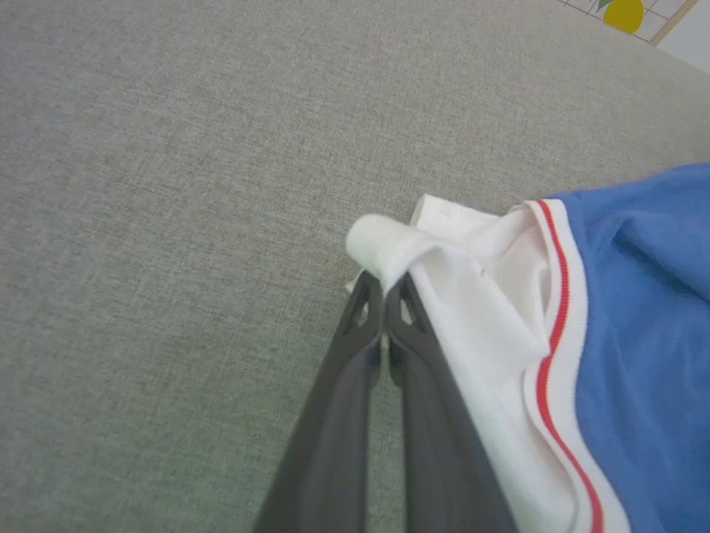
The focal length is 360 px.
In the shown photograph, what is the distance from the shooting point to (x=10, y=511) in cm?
9.9

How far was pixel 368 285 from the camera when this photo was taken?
9.5cm

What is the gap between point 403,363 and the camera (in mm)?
74

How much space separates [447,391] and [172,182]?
0.126 meters

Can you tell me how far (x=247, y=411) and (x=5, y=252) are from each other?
0.097 m

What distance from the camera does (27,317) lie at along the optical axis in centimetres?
11.5

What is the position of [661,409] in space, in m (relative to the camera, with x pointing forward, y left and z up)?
(0.132, -0.120, -0.056)

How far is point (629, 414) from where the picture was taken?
0.127 m

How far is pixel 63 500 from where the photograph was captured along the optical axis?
102mm

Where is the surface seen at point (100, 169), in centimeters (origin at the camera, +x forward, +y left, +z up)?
(13.6, 9.6, 3.7)

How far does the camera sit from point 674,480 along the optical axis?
4.86 inches

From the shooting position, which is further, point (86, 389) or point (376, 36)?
point (376, 36)

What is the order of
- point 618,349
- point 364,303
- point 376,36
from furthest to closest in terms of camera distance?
1. point 376,36
2. point 618,349
3. point 364,303

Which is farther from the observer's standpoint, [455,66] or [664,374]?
[455,66]

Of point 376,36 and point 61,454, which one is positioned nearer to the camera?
point 61,454

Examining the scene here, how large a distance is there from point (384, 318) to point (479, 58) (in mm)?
193

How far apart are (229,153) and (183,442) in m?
0.106

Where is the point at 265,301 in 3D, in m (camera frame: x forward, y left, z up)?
(0.128, 0.031, -0.012)

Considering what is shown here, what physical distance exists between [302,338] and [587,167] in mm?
170

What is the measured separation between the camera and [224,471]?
109mm

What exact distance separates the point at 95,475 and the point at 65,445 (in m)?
0.013

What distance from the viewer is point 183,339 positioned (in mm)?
120

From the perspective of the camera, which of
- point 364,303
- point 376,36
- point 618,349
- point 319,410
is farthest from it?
point 376,36
